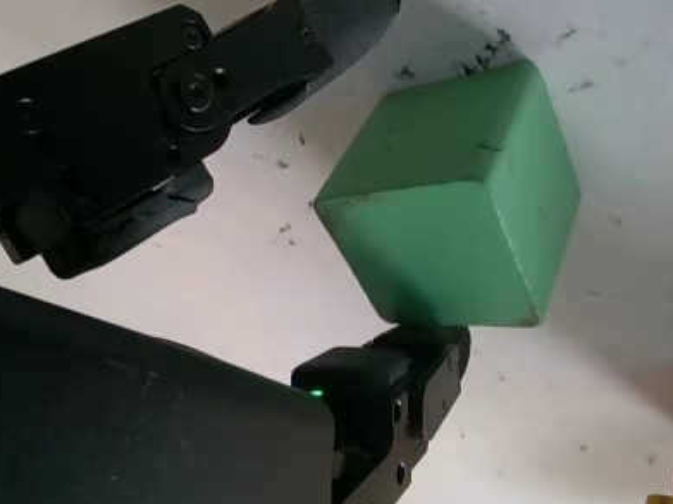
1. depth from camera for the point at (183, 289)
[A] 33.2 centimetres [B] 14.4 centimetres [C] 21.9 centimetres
[A]
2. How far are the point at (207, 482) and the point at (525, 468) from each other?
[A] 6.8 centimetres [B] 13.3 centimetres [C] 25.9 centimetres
[C]
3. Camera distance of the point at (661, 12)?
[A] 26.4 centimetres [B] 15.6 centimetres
[B]
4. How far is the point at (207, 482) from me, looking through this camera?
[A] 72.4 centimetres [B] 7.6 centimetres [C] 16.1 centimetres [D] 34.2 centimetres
[B]
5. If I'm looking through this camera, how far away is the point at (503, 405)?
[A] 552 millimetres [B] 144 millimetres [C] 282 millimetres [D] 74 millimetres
[C]
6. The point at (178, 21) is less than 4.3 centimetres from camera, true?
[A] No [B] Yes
[A]
